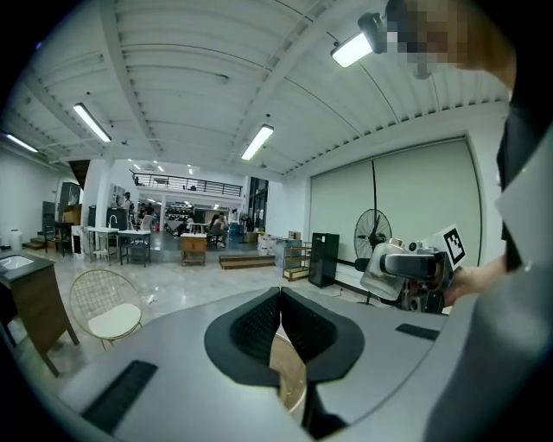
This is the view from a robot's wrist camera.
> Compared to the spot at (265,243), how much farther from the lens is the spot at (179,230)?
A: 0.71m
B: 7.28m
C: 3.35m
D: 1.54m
A
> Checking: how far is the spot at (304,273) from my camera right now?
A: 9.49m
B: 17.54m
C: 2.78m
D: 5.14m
C
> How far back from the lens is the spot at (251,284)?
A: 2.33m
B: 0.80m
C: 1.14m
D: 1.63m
A
